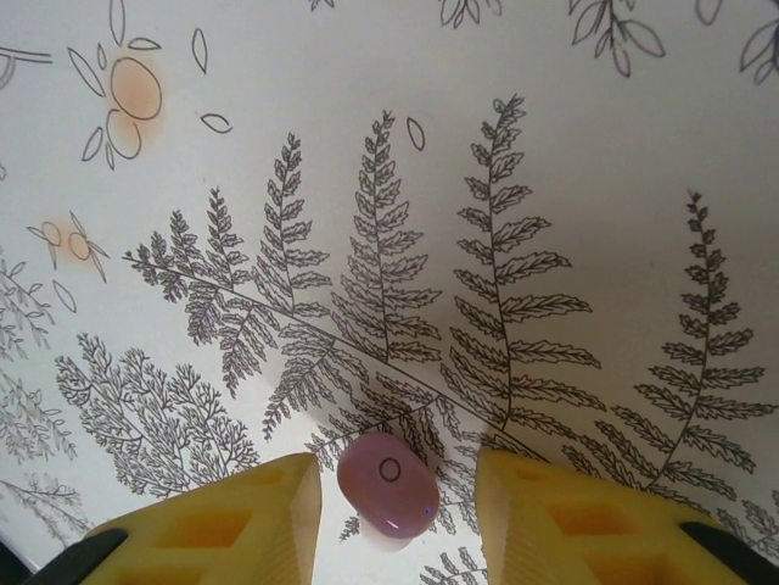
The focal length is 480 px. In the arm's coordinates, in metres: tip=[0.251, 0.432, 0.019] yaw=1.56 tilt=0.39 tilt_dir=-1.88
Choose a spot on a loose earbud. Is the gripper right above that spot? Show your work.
Loose earbud: at (387, 486)
Going straight down, the gripper lands at: (399, 473)
Error right in the picture ≈ 0.000 m
Error up in the picture ≈ 0.002 m
Picture right, in the arm's axes = (cos(yaw), sin(yaw)) = (cos(1.56), sin(1.56)) = (0.011, 1.000)
Picture up, in the arm's axes = (-sin(yaw), cos(yaw)) = (-1.000, 0.011)
Move = error right · picture right + error up · picture up = 0.000 · (0.011, 1.000) + 0.002 · (-1.000, 0.011) = (-0.002, 0.000) m
Target = tip + move = (0.251, 0.432) + (-0.002, 0.000) = (0.249, 0.432) m
Distance to move = √((-0.002)² + 0.000²) = 0.002 m
Lined up (within 0.02 m)? 0.002 < 0.02, so yes
